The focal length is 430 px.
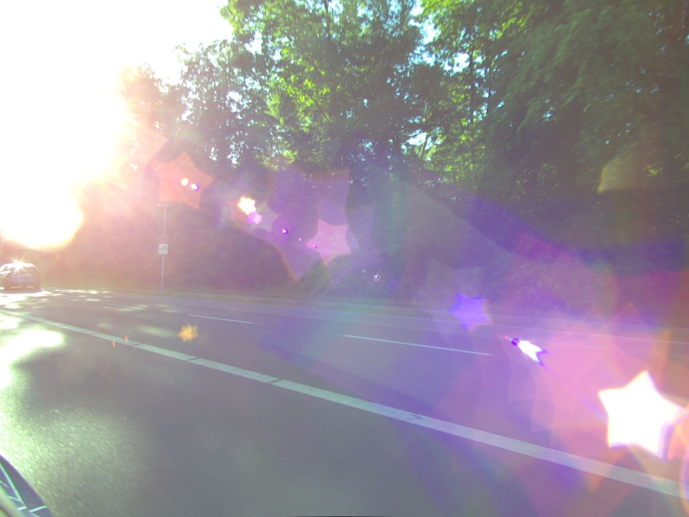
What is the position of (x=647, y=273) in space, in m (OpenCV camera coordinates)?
(8.67, 0.42, 12.31)

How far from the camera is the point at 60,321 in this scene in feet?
37.9

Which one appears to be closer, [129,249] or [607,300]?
[607,300]

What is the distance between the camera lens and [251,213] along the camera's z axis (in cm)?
2636

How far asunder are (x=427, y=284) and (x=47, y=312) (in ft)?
44.7

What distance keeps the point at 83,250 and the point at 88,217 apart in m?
4.97

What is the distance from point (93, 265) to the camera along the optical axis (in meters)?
41.4

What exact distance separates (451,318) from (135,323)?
7.97 meters

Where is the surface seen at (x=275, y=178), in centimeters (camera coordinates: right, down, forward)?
(-480, -537, 2969)

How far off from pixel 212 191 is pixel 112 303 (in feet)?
49.8

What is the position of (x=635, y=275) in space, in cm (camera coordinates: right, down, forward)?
(855, 47, 1262)

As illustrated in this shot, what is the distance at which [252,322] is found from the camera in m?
10.9

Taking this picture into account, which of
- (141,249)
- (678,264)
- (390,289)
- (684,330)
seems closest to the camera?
(684,330)

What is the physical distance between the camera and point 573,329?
884 centimetres

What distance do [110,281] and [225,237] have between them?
55.9ft

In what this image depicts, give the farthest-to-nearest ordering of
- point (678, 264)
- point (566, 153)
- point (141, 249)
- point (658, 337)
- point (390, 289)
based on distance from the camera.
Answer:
point (141, 249) → point (390, 289) → point (678, 264) → point (566, 153) → point (658, 337)

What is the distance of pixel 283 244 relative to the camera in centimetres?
2982

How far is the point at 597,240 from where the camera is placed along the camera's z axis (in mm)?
13130

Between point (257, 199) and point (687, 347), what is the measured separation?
23251mm

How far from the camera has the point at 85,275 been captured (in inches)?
1611

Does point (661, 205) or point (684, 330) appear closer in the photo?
point (684, 330)

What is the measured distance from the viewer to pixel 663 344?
7.04 metres

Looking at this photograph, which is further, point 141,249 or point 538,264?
point 141,249
